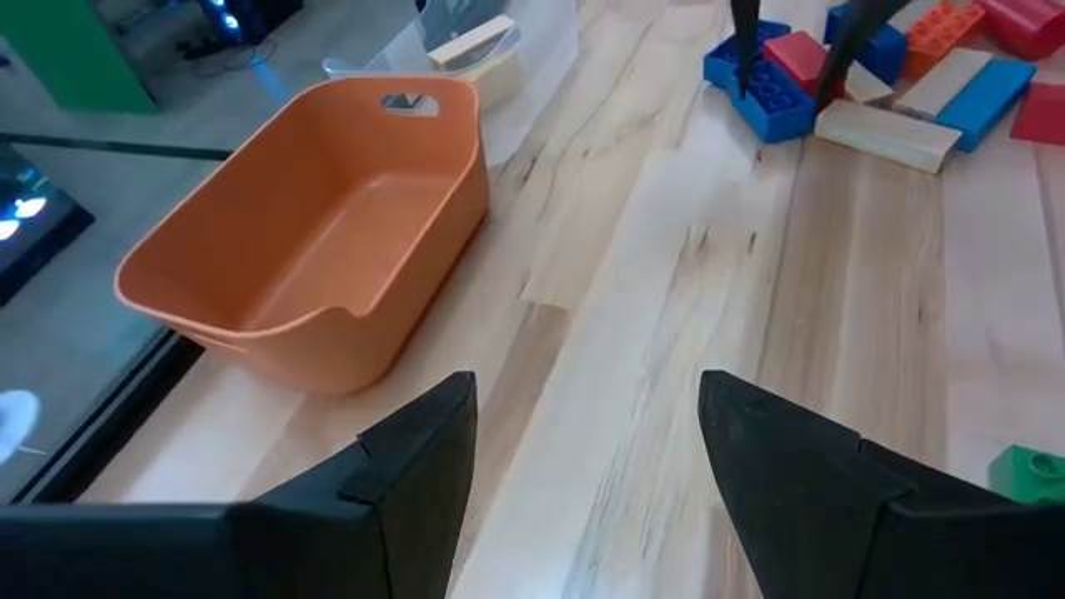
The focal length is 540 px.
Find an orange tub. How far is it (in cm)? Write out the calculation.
Position in the image: (290, 267)
Opposite edges: (233, 154), (440, 282)
Size in the image = sqrt((440 - 233)^2 + (282 - 154)^2) = 243 px
Physical size ≈ 15.6 cm
Distance = focal length * physical size / size in the image = 540 * 15.6 / 243 = 34.7 cm
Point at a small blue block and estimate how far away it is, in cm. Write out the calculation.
Position in the image: (774, 107)
Opposite edges: (749, 122), (796, 85)
Size in the image = sqrt((796 - 749)^2 + (122 - 85)^2) = 60 px
Physical size ≈ 3.9 cm
Distance = focal length * physical size / size in the image = 540 * 3.9 / 60 = 35.1 cm
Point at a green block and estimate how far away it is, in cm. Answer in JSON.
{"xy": [1025, 471], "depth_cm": 19.3}
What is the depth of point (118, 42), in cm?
248.0
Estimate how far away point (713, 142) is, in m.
0.370
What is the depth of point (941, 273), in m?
0.270
